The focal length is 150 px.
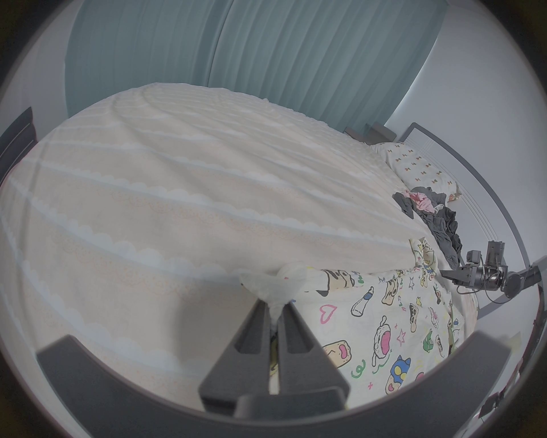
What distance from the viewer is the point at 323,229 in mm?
198

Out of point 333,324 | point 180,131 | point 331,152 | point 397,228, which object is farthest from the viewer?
point 331,152

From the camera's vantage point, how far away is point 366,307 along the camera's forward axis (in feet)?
0.42

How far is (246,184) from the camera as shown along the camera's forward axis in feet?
0.66

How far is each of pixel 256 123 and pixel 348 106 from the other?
1218mm

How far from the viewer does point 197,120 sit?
0.956ft

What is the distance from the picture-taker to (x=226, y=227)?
15.0 centimetres

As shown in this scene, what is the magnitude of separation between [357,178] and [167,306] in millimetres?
481

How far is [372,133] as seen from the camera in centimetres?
120.5

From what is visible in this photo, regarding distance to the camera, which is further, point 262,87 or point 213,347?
point 262,87

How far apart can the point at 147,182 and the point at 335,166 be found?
411 millimetres

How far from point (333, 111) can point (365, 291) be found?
4.845 feet

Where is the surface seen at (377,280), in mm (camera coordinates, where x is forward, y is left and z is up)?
(148, -128, -75)

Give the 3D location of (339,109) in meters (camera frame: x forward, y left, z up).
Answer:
(1.062, -0.600, 0.983)

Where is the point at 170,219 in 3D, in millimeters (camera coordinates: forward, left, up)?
(132, 103, 0)

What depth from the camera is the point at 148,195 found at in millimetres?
136

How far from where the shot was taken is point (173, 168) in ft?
0.57

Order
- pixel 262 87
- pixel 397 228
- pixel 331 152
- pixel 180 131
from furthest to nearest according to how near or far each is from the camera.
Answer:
pixel 262 87, pixel 331 152, pixel 397 228, pixel 180 131

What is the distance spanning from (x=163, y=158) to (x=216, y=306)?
0.21 metres

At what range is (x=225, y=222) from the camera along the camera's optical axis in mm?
153

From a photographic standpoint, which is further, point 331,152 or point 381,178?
point 381,178

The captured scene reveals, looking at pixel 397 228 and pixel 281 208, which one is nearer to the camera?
pixel 281 208

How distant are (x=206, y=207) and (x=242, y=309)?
4.32 inches
